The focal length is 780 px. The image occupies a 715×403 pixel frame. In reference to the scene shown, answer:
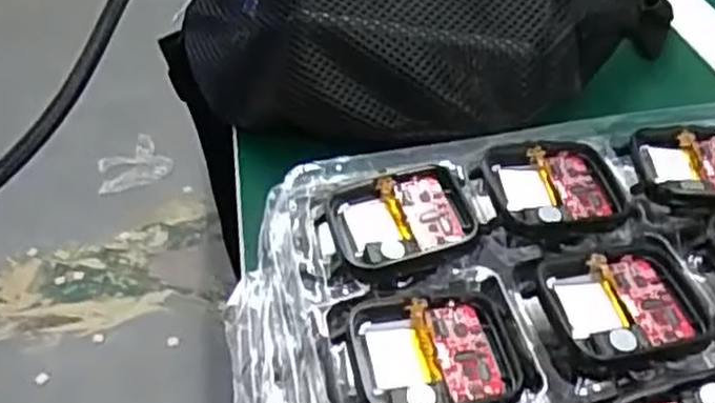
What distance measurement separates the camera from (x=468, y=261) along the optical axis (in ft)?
0.77

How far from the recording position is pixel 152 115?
1561 millimetres

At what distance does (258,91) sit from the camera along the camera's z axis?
404 millimetres

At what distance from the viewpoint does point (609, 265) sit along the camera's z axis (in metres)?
0.23

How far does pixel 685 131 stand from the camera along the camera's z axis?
0.27 metres

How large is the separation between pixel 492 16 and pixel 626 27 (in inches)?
3.77

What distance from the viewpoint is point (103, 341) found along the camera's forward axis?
1.23 m

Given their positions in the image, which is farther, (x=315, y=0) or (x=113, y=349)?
(x=113, y=349)

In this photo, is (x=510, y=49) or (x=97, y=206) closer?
(x=510, y=49)

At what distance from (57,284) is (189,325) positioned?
248 mm

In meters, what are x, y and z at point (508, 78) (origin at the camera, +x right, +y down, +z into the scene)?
(0.078, -0.064, 0.395)

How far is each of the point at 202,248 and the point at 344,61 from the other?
1.01 metres

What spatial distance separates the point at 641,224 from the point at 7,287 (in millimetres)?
1254

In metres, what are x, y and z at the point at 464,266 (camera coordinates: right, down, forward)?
(0.032, 0.019, 0.234)

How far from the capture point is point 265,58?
0.40 m

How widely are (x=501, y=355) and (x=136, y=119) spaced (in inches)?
56.93

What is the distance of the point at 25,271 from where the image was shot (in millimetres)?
1333

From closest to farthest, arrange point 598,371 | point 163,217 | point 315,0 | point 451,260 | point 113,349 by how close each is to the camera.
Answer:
point 598,371 → point 451,260 → point 315,0 → point 113,349 → point 163,217

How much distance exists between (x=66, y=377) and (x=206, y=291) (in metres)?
0.24

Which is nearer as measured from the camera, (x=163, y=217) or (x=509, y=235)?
(x=509, y=235)

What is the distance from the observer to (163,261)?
1347 mm

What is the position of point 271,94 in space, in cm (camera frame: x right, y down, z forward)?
(-4.4, -5.5, 39.9)

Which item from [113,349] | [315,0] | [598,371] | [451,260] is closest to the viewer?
[598,371]
